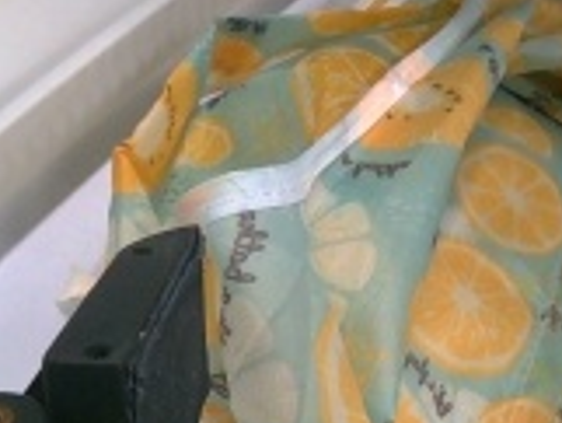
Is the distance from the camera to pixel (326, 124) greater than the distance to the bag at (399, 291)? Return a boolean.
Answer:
true
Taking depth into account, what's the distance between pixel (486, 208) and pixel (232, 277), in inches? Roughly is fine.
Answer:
7 inches
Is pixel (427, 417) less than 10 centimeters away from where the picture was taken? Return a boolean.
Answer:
false
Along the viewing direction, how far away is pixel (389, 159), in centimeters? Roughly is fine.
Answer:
18 centimeters
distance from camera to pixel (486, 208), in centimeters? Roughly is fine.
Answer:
27 centimeters
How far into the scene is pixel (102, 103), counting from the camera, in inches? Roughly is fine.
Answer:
9 inches
